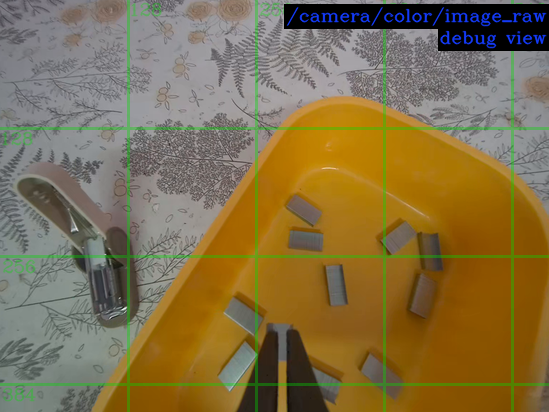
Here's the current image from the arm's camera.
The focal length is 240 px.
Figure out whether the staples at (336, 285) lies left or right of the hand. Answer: right
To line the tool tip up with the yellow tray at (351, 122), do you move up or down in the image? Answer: up
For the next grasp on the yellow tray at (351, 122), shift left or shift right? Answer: right
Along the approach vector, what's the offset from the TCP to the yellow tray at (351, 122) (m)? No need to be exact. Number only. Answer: 0.11
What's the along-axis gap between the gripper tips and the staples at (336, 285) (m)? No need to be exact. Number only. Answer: 0.07
